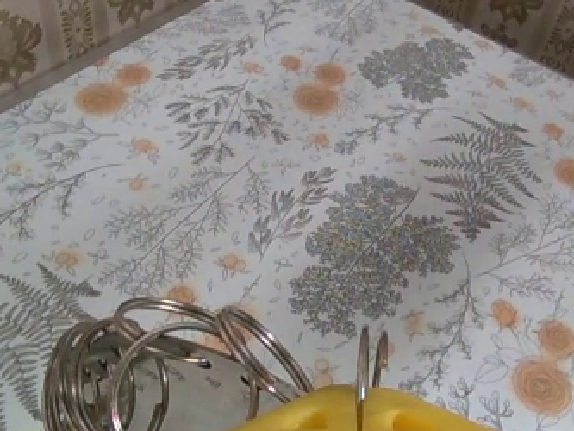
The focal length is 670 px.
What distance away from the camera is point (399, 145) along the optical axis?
56.6 centimetres

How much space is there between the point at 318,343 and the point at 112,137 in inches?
9.39

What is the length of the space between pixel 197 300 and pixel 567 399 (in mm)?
248

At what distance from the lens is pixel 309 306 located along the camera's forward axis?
454 mm

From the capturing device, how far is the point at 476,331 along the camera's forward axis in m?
0.45

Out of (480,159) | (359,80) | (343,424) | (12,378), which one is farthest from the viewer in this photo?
(359,80)

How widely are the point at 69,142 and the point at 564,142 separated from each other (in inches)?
16.71

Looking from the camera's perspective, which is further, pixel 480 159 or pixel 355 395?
pixel 480 159

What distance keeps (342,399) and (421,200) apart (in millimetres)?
452

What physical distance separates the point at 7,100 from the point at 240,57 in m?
0.20

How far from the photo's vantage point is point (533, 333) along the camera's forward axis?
1.487ft

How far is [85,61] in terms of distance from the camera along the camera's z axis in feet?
2.00

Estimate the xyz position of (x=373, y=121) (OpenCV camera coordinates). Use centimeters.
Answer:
(7.6, -8.3, 58.3)

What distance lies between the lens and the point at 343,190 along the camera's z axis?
52.6 centimetres

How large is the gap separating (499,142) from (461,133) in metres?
0.04

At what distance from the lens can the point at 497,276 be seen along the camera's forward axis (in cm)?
48.3

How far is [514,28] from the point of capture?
74.5 centimetres

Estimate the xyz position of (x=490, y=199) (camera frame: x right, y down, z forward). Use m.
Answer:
(0.166, -0.013, 0.535)

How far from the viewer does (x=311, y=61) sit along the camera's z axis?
63.3 cm

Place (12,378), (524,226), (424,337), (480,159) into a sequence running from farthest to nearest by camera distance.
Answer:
(480,159) → (524,226) → (424,337) → (12,378)

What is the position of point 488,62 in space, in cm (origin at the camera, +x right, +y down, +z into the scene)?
(20.5, -15.5, 66.0)

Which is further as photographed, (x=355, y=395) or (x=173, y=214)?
(x=173, y=214)

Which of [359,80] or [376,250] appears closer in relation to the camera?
[376,250]
